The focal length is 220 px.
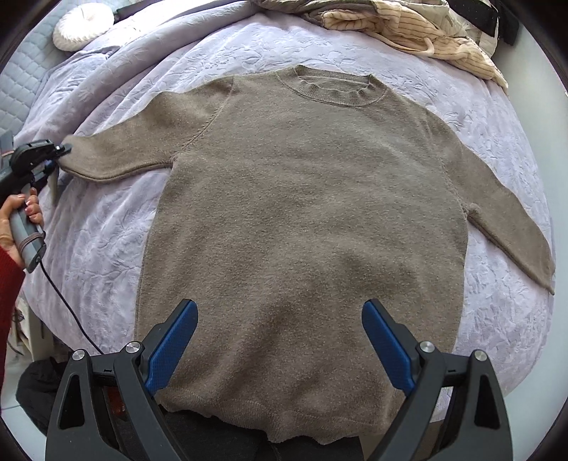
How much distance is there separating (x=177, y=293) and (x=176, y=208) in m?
0.101

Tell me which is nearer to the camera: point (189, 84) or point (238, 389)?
point (238, 389)

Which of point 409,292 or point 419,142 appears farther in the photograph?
point 419,142

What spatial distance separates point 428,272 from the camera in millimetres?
204

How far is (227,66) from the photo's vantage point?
294 millimetres

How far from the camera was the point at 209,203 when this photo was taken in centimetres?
23.8

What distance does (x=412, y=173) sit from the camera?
0.781 feet

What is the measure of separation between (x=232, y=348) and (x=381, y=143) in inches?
11.99

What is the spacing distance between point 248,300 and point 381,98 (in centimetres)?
34.4

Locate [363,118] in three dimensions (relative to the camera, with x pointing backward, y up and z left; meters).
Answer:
(-0.263, 0.177, -0.122)

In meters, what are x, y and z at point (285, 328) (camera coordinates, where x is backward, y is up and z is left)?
(-0.191, -0.081, -0.006)

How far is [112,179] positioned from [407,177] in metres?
0.426

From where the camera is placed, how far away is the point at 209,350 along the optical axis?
19.2 centimetres

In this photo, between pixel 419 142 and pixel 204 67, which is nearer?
pixel 419 142

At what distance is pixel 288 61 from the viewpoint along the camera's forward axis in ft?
0.961

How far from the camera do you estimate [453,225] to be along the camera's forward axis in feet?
0.707

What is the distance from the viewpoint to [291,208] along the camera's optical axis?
232mm
